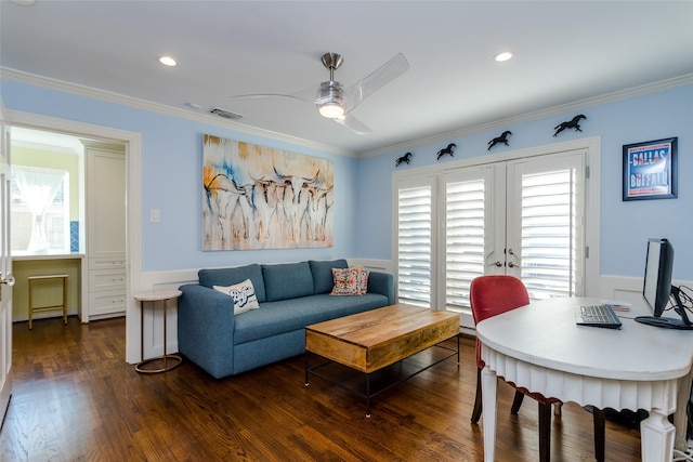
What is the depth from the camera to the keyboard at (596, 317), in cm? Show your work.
Opposite edges: (576, 319), (621, 324)
True size across the line of sight ~ 23.1 cm
Apparent size = sqrt((621 - 576)**2 + (324 - 319)**2) = 45 px
Focal length ~ 330 px
Distance = focal length * true size / apparent size = 330 * 23.1 / 45 = 169.4 cm
